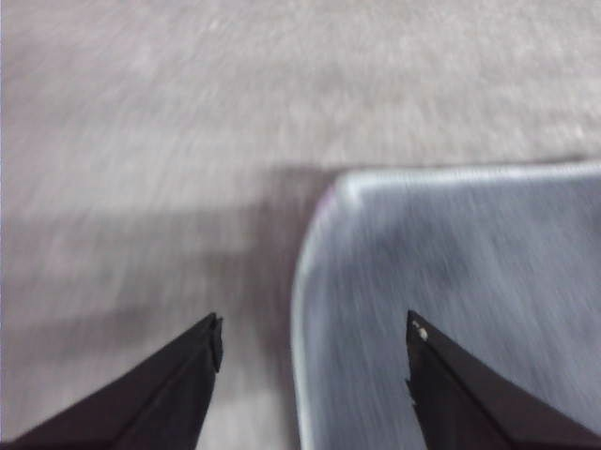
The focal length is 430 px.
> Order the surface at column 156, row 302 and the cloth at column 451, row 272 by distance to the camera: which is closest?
the surface at column 156, row 302
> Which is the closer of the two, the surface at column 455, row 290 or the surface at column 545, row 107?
the surface at column 455, row 290
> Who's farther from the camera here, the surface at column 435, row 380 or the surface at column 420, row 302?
the surface at column 420, row 302
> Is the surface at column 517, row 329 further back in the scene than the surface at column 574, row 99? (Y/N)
N
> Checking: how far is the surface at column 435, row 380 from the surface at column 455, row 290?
0.109 metres
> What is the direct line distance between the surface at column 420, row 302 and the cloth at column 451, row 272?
0.024 metres
